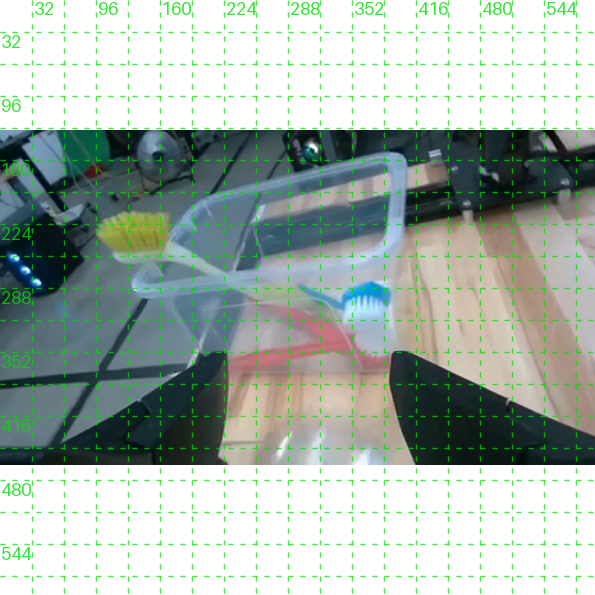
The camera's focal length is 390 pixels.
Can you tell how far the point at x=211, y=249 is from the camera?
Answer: Close to 0.464 meters.
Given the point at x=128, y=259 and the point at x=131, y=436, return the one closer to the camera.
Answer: The point at x=131, y=436 sits closer.
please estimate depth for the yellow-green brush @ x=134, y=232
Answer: Roughly 0.360 meters from the viewpoint.
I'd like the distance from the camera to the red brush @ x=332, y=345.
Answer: Looks like 0.374 meters.
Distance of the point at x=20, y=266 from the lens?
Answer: I'd say 2.762 meters.
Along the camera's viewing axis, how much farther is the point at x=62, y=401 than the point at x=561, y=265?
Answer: 1.443 meters behind.
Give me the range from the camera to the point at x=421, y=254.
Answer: Its depth is about 0.500 meters.
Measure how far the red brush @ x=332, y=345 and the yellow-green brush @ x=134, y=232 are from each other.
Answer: About 0.214 meters.
